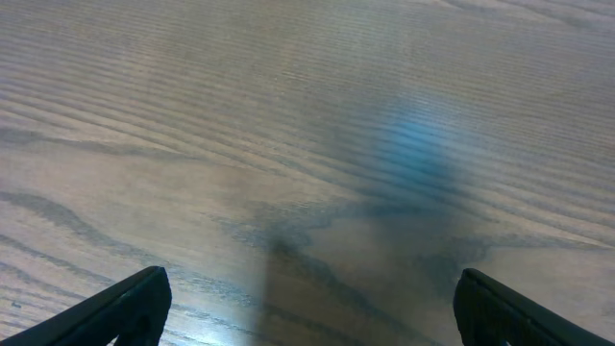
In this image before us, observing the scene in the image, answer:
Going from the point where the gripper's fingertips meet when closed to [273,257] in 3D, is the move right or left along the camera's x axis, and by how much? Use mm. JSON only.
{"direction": "left", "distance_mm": 20}

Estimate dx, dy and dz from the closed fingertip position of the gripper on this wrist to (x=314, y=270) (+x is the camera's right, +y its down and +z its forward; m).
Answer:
(0.003, 0.021, 0.081)

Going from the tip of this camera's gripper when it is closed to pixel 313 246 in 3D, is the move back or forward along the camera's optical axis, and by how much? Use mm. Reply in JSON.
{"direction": "forward", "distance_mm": 86}

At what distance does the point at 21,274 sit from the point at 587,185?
0.344m

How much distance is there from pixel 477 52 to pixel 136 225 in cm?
26.8

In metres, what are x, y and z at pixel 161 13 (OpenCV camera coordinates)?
(-0.123, -0.132, 0.255)

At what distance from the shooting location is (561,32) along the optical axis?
24.4 cm

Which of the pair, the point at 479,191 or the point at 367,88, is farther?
the point at 367,88

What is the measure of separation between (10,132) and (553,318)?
30.3 centimetres

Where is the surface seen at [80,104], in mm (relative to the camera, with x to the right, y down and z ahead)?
(-165, -50, 221)

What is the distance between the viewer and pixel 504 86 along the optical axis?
22.4 cm

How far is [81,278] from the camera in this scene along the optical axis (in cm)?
17.6

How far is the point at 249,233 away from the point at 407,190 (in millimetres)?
100

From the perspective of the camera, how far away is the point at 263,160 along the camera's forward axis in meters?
0.203

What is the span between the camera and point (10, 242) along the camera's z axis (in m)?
0.184

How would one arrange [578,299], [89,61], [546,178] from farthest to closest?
[89,61] > [546,178] > [578,299]

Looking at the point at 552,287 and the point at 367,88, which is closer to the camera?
the point at 552,287

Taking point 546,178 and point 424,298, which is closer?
point 424,298

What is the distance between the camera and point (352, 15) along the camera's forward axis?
0.253 m

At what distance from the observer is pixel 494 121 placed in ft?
0.699

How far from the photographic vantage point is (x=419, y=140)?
20.8 cm

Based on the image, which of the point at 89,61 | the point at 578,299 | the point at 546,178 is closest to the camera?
the point at 578,299

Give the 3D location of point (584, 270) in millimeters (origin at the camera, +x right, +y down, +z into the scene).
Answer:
(155, 55, 175)

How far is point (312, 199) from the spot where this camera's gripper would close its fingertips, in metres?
0.099

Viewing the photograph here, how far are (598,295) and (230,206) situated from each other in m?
0.213

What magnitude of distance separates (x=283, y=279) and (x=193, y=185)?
82 mm

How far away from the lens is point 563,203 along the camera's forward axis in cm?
19.0
